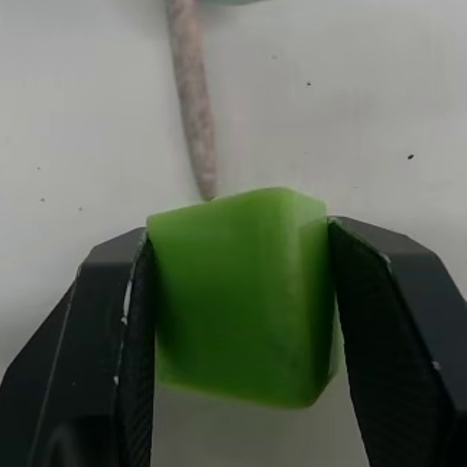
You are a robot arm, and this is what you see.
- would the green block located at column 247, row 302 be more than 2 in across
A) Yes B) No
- B) No
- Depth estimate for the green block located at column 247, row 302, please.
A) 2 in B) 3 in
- B) 3 in
